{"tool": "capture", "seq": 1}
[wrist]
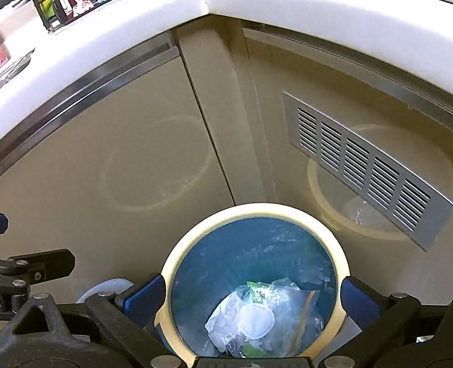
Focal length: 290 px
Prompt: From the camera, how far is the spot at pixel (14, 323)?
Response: Approximately 0.063 m.

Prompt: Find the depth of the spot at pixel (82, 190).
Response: 0.333 m.

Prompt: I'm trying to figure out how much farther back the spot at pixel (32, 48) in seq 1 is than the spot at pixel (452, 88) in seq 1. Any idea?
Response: I'd say 0.423 m.

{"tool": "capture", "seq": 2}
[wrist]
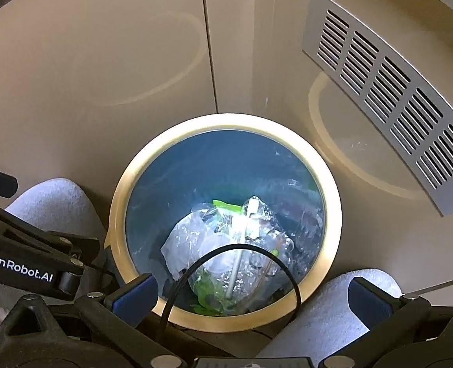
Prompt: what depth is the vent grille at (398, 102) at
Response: It's 0.189 m away.

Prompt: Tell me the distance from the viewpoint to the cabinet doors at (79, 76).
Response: The depth is 0.255 m.

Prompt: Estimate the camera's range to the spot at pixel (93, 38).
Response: Around 0.231 m.

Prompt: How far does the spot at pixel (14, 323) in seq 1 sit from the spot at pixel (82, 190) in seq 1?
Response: roughly 0.294 m

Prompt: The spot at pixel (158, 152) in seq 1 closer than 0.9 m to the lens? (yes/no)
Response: yes

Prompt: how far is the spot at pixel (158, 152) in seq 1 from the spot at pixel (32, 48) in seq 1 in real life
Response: approx 0.515 m

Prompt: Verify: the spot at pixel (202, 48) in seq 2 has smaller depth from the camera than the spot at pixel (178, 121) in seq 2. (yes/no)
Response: yes

